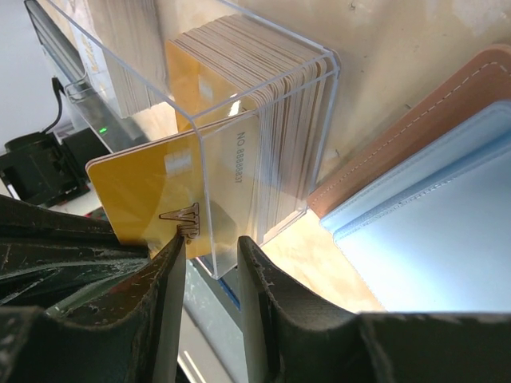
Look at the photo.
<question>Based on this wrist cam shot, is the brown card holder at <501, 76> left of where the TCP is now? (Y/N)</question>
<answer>N</answer>
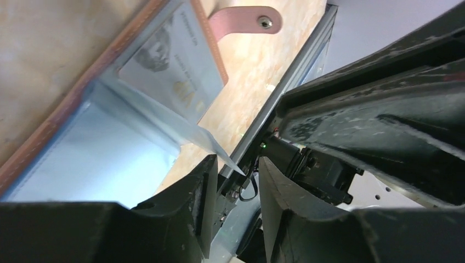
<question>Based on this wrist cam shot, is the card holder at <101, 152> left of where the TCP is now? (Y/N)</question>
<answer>Y</answer>
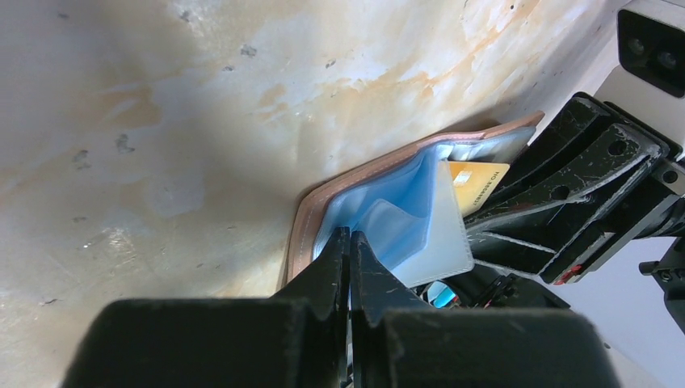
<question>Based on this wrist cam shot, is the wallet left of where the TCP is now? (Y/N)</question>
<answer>N</answer>
